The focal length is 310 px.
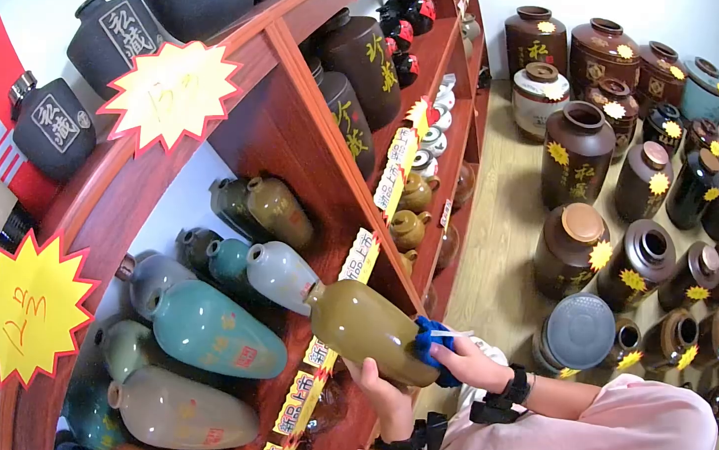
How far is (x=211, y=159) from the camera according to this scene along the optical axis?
1.931 ft

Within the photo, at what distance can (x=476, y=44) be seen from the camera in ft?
6.453

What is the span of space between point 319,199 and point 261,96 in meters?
0.240

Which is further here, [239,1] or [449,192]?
[449,192]

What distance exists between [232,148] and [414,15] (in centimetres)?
107.0

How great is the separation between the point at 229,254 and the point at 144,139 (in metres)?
0.301

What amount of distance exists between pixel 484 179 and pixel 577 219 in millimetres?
969

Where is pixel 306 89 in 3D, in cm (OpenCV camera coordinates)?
(-7.2, -18.4, 38.2)

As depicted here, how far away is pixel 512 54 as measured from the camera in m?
1.971

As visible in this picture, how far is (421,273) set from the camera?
108.7cm

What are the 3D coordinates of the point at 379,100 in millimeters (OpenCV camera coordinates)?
(51, -314, 726)

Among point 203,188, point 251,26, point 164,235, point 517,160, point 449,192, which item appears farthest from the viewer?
point 517,160

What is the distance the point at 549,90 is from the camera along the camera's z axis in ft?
5.111

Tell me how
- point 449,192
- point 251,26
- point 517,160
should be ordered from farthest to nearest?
point 517,160 > point 449,192 > point 251,26

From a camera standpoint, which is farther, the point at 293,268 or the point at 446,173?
the point at 446,173

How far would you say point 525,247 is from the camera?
1550mm

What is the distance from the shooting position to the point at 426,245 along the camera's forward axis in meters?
1.138

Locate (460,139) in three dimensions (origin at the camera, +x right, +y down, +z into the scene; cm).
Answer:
(51.6, -43.2, 145.5)

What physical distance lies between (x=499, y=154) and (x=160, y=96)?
2235 millimetres

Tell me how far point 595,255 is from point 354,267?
3.483ft

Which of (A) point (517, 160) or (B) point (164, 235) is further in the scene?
(A) point (517, 160)

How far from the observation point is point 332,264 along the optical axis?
0.617 m

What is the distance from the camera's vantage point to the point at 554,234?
3.572 feet
